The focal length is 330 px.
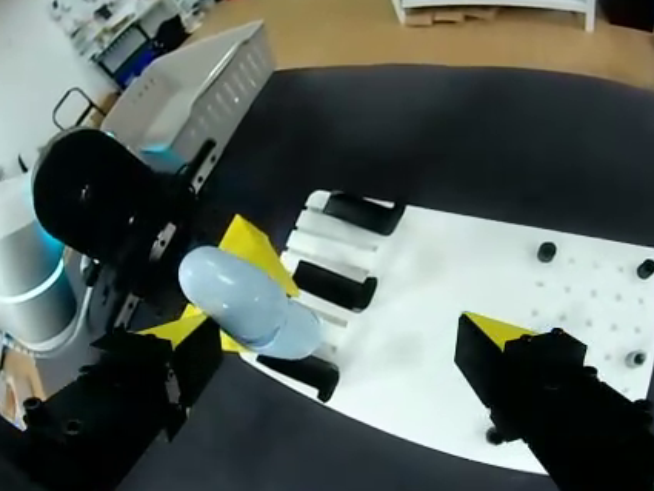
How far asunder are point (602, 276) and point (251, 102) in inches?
17.60

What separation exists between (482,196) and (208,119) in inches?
12.58

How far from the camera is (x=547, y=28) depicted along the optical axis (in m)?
1.141

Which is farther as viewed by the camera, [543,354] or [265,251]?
[265,251]

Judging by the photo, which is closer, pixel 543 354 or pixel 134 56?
pixel 543 354

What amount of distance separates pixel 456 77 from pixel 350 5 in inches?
91.82

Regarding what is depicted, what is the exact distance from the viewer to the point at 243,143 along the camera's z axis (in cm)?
37.9

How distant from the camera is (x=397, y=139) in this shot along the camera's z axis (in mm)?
282

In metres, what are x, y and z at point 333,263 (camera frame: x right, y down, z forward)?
(0.005, 0.014, 0.251)

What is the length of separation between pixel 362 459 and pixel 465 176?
0.739ft

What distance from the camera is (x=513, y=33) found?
48.27 inches

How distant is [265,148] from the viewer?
1.170 feet

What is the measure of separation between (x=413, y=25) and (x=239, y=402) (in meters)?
2.018

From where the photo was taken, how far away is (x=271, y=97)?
1.322 feet

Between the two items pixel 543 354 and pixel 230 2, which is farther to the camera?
pixel 230 2

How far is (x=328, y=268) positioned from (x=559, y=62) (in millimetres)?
1568

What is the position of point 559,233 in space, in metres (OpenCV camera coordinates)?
(0.159, -0.004, 0.183)

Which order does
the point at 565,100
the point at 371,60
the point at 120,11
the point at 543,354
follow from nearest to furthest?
the point at 543,354
the point at 565,100
the point at 371,60
the point at 120,11

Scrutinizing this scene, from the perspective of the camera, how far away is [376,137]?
0.963ft

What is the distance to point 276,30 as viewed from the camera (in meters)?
2.226

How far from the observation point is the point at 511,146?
22.9cm

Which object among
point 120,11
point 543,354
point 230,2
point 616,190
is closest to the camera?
point 543,354

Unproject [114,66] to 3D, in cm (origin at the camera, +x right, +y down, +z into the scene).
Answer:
(-267.8, -205.4, 292.3)
